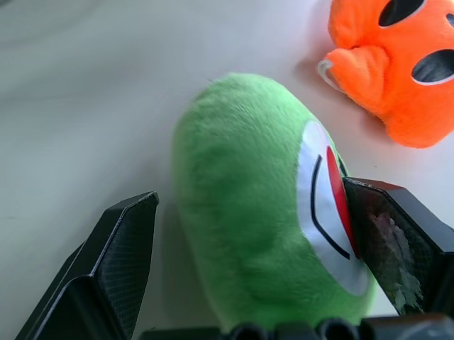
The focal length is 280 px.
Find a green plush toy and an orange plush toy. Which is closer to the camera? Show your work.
Green plush toy: pixel (257, 163), depth ≈ 7.7 cm
Orange plush toy: pixel (391, 61), depth ≈ 13.5 cm
Compare the depths: 7.7 < 13.5
Answer: green plush toy
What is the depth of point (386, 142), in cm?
15.7
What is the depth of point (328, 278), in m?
0.07
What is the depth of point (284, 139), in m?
0.08
